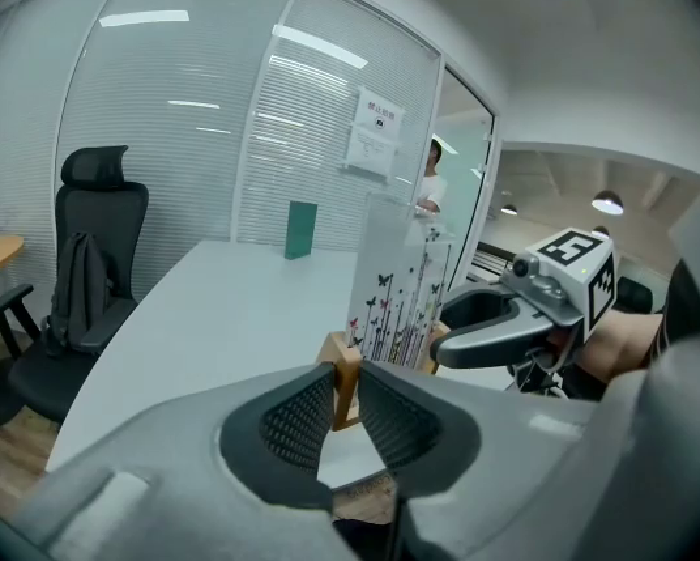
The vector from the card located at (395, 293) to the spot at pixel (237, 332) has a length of 15 inches.
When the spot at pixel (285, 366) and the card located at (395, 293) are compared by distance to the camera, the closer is the card located at (395, 293).
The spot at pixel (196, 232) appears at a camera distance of 32 inches.
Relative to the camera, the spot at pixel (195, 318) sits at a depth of 15 inches.
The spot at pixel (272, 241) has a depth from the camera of 40 inches.
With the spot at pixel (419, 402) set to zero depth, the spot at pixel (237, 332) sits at 12 inches.
